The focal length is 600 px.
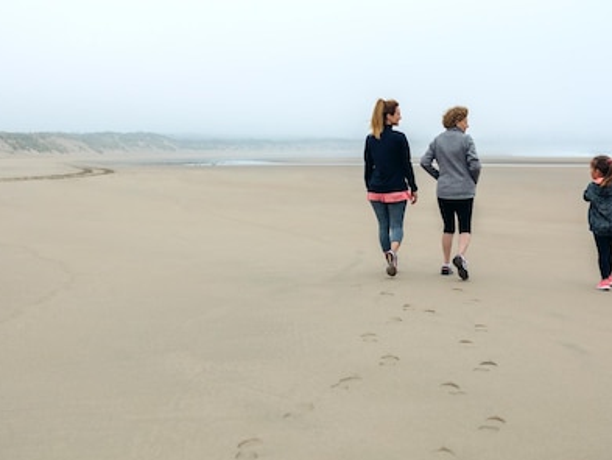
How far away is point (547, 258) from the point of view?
7626 mm

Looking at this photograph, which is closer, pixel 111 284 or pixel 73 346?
pixel 73 346

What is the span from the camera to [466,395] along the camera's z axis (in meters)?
3.23

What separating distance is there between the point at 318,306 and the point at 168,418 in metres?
2.25

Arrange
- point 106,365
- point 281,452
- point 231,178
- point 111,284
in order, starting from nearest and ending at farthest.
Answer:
point 281,452, point 106,365, point 111,284, point 231,178

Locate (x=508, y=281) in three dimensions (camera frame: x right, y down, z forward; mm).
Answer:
(2053, 521, 6140)

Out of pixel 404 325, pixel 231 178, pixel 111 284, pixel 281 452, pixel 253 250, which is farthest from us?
pixel 231 178

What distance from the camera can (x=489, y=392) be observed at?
3274mm

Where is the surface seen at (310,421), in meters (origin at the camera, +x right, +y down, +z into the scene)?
(0.02, 0.93, 2.93)

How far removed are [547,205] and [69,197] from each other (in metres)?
11.5

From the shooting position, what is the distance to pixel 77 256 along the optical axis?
7138 millimetres

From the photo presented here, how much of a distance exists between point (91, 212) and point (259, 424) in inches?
376

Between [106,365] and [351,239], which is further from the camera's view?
[351,239]

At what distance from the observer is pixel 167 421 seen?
116 inches

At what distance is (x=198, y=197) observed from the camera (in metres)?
15.5

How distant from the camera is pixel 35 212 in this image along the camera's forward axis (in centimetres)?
1121

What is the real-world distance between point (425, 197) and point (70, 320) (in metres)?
13.6

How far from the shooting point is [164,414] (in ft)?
9.94

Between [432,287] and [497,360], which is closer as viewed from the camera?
[497,360]

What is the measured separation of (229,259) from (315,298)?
211 centimetres

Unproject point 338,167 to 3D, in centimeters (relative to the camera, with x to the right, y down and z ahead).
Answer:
(192, -366, 3541)

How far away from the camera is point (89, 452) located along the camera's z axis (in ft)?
8.70

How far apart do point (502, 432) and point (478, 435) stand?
4.7 inches
